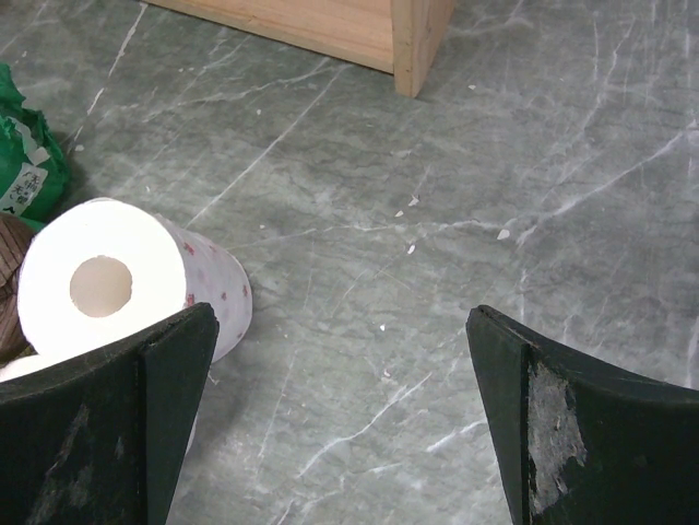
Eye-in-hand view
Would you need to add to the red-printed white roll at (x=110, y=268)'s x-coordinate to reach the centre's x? yes
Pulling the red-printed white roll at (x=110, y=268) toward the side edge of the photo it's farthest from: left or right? right
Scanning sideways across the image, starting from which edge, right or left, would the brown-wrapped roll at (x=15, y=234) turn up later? right
